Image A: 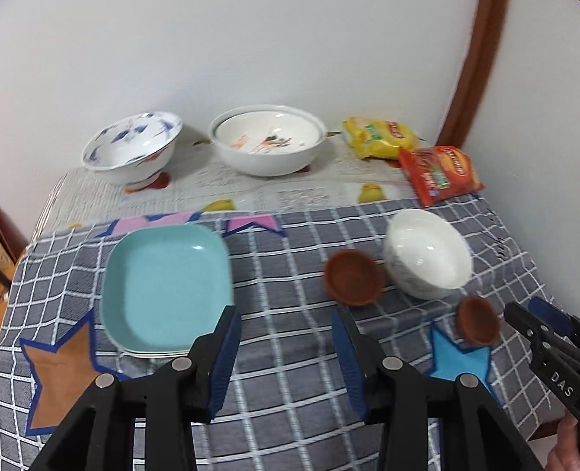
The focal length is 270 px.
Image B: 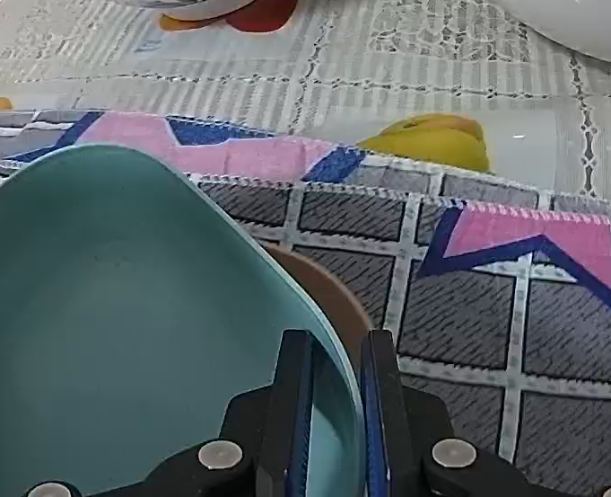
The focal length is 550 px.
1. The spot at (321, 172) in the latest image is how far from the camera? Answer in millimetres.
204 millimeters
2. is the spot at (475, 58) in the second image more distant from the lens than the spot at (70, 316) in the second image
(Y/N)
Y
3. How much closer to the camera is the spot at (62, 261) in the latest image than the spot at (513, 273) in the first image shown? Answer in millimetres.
187 millimeters
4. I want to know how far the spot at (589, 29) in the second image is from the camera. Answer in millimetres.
184 millimeters
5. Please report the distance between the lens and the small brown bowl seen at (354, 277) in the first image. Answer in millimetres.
305 millimeters
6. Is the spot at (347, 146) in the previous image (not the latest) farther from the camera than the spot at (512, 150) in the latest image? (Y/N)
Y
